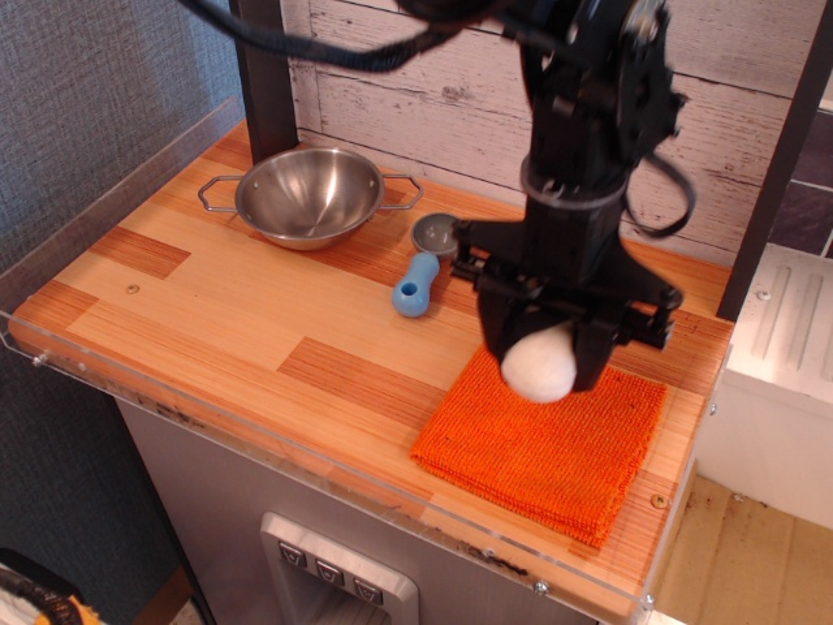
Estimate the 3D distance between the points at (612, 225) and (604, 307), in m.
0.035
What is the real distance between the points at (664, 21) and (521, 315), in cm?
16.7
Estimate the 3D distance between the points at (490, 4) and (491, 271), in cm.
16.9
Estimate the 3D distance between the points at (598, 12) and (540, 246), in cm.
10.9
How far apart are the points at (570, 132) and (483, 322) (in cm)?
11.5
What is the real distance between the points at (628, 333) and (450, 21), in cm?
18.0
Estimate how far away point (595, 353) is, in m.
0.343
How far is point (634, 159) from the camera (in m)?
0.286
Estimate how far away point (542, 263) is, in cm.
32.9
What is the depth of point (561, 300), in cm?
34.6
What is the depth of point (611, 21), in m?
0.240
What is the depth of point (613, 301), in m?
0.332
